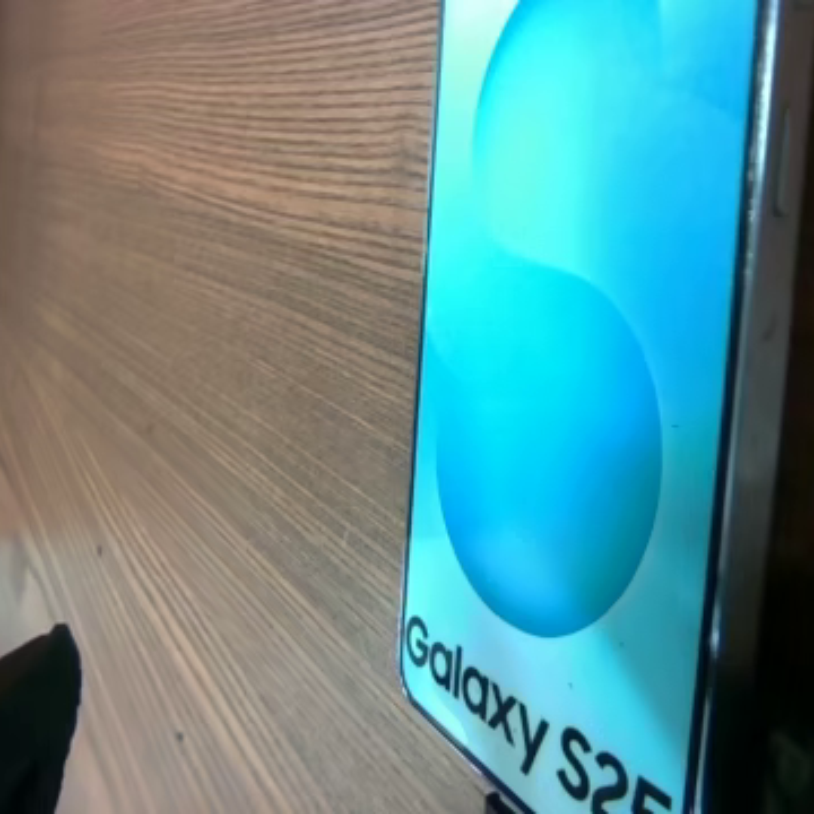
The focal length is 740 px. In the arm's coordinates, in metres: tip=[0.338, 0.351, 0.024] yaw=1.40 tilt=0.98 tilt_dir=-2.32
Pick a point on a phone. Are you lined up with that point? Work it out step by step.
Phone: pixel (625, 102)
Going straight down, the gripper lands at: (466, 653)
Error right in the picture ≈ 0.030 m
Error up in the picture ≈ 0.068 m
Picture right, in the arm's axes = (cos(yaw), sin(yaw)) = (cos(1.40), sin(1.40)) = (0.170, 0.985)
Picture up, in the arm's axes = (-sin(yaw), cos(yaw)) = (-0.985, 0.170)
Move = error right × picture right + error up × picture up = 0.030 × (0.170, 0.985) + 0.068 × (-0.985, 0.170) = (-0.062, 0.041) m
Goal = tip + move = (0.338, 0.351) + (-0.062, 0.041) = (0.276, 0.392) m
Length of the move = √((-0.062)² + 0.041²) = 0.074 m
Lined up (within 0.02 m)? 0.074 ≥ 0.02, so no
